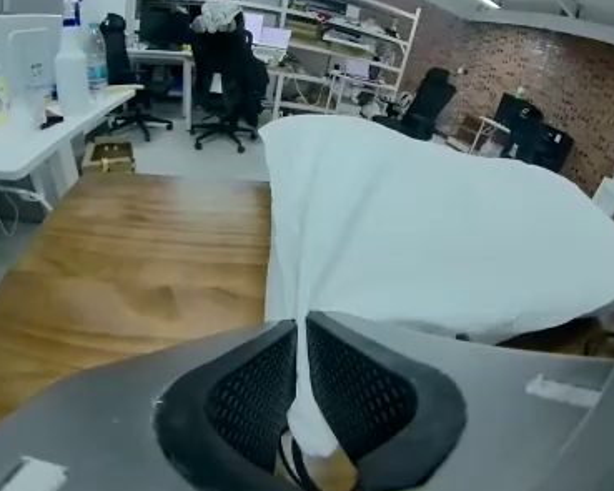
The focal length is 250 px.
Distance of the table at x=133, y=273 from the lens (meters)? 0.225 metres.
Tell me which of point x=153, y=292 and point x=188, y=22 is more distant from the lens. Point x=188, y=22.
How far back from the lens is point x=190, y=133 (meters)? 2.103 metres.
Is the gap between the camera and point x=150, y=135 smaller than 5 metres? Yes.
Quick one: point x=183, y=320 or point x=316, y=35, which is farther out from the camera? Point x=316, y=35.
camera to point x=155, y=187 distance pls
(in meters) 0.325 metres.
